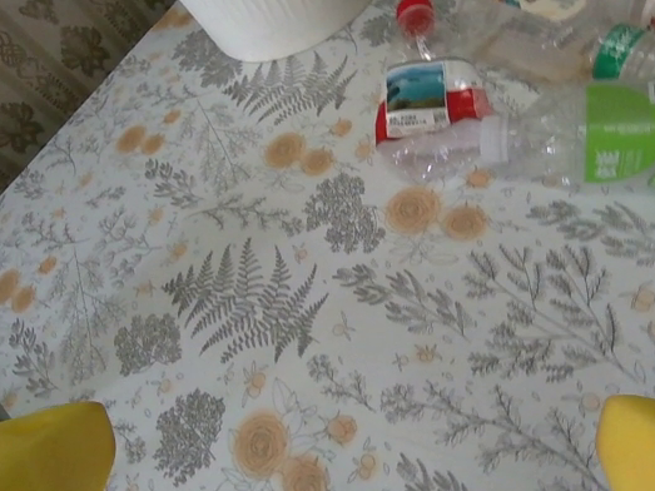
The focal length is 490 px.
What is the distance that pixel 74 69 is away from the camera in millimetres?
685

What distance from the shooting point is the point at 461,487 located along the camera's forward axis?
0.869ft

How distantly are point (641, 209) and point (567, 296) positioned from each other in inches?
2.92

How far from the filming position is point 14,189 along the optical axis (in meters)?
0.61

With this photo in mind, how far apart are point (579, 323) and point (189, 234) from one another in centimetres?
32.3

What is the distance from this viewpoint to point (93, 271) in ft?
1.56

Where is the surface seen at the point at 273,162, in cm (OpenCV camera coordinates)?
(-4.9, -7.6, 44.8)

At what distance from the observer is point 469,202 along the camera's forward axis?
348 millimetres

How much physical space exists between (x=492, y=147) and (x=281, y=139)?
0.689 ft

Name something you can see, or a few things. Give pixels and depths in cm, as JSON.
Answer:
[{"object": "crushed red-capped bottle", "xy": [427, 113], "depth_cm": 36.3}, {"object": "green-labelled bottle", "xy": [621, 133], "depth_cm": 26.6}]

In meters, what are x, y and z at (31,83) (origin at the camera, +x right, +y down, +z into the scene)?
(-0.390, -0.214, 0.654)

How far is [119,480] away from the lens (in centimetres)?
35.4

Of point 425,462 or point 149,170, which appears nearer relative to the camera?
point 425,462

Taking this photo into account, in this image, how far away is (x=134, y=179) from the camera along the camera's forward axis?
519 millimetres

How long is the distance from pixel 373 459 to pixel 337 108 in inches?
11.82

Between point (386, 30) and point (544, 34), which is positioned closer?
point (544, 34)

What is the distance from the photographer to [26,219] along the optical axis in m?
0.56

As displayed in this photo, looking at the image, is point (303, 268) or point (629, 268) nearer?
point (629, 268)
